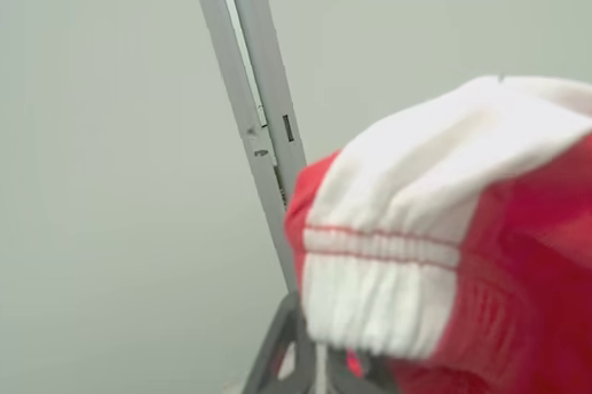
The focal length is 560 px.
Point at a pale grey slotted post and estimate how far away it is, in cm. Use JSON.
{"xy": [273, 138], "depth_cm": 71.1}
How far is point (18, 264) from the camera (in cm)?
62.0
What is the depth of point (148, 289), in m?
0.703
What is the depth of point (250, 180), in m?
0.719
